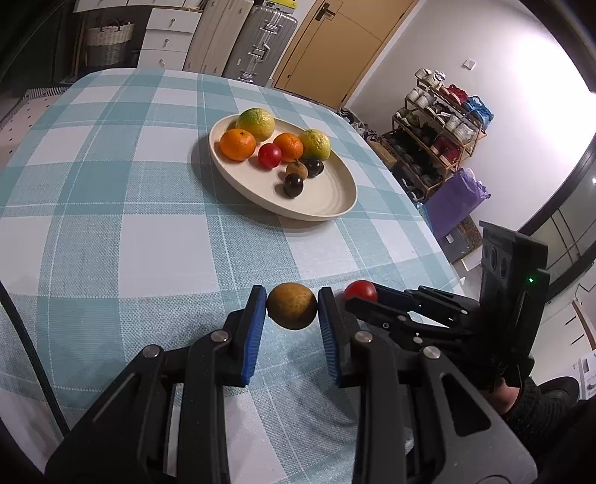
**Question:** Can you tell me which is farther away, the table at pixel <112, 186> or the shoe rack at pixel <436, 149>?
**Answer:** The shoe rack

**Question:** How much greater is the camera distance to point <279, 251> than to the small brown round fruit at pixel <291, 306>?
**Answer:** About 4.4 inches

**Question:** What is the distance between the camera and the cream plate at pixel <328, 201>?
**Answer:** About 12.6 inches

